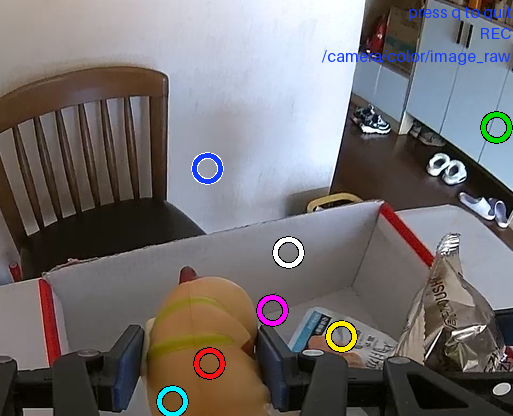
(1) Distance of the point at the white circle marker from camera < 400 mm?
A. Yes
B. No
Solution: A
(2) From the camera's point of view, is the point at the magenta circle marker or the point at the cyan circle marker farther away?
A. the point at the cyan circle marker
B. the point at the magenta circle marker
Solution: B
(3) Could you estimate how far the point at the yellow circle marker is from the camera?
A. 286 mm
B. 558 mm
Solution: A
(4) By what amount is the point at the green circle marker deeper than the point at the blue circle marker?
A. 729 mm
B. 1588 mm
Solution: A
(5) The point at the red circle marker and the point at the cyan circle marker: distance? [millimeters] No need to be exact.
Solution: 18 mm
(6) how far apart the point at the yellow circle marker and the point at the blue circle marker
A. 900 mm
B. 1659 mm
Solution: A
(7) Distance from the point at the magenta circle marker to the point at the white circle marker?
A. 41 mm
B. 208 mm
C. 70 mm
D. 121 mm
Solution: C
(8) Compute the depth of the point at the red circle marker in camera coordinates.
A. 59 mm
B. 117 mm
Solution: B
